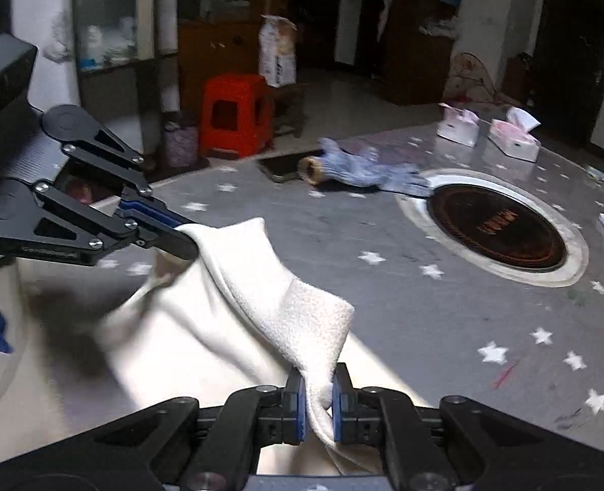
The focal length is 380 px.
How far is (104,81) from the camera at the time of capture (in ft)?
5.321

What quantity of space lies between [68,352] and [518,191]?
0.741 m

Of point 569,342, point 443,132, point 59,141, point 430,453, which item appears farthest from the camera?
point 443,132

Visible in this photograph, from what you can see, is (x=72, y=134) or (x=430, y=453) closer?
(x=430, y=453)

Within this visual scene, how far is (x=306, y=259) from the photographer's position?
1.348ft

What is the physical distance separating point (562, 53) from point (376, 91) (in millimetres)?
2448

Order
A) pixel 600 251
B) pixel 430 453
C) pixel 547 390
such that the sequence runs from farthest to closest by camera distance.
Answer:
1. pixel 600 251
2. pixel 547 390
3. pixel 430 453

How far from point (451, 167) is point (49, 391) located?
710 millimetres

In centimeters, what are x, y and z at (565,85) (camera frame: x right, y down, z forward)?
(315.2, -204.5, 349.5)

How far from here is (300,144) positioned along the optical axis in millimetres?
2567

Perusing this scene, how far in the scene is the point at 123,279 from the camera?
1.205 feet

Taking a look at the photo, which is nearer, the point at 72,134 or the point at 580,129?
the point at 72,134

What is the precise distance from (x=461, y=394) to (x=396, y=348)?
70 mm

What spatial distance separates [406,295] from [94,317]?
12.29 inches

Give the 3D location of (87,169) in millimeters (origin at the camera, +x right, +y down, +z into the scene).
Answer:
(-144, -54, 223)

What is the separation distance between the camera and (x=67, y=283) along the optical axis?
0.357 meters

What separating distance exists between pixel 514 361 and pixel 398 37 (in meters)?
3.993

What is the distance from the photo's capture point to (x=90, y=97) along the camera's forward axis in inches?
63.00

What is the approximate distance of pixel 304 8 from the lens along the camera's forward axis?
4.179 m

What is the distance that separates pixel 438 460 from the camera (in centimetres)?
5.7

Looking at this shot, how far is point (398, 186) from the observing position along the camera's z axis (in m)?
0.566

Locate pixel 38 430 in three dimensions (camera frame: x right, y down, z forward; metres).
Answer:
(-0.211, 0.139, 0.219)

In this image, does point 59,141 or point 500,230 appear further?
point 500,230
